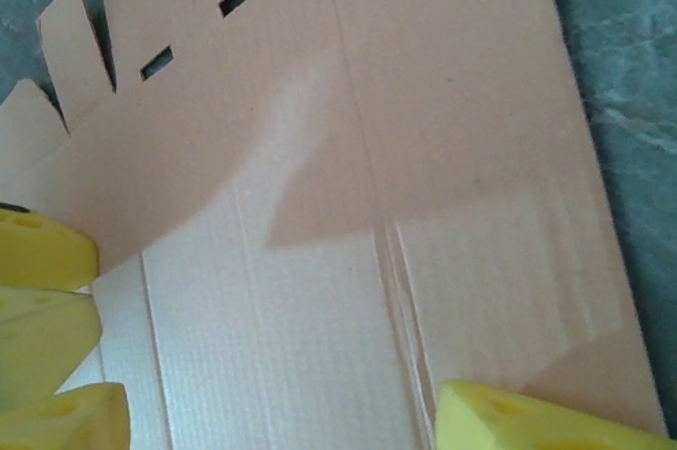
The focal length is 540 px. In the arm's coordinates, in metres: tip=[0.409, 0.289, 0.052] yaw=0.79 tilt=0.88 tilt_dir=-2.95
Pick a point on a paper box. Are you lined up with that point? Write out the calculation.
Paper box: pixel (330, 179)
Where the gripper would land, going straight down: (382, 368)
Offset right in the image ≈ -0.013 m
Offset up in the image ≈ 0.042 m
Image right, in the arm's axes = (cos(yaw), sin(yaw)) = (cos(0.79), sin(0.79)) = (0.704, 0.710)
Image up, in the arm's axes = (-sin(yaw), cos(yaw)) = (-0.710, 0.704)
Move = offset right × image right + offset up × image up = -0.013 × (0.704, 0.710) + 0.042 × (-0.710, 0.704) = (-0.039, 0.020) m
New position = tip + move = (0.409, 0.289) + (-0.039, 0.020) = (0.370, 0.309) m
Length of the move = √((-0.039)² + 0.020²) = 0.044 m
Lined up (within 0.02 m)? 0.044 ≥ 0.02, so no
